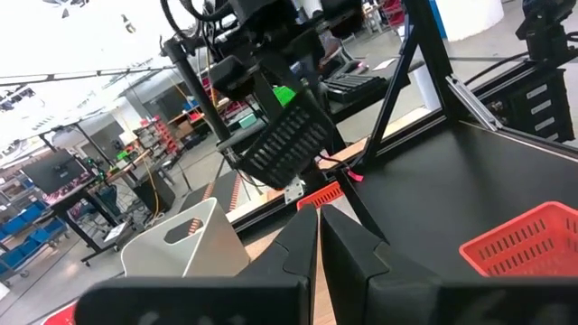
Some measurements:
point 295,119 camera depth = 0.305 m
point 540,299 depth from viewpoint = 0.035 m
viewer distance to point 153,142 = 4.598 m
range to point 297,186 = 0.740 m
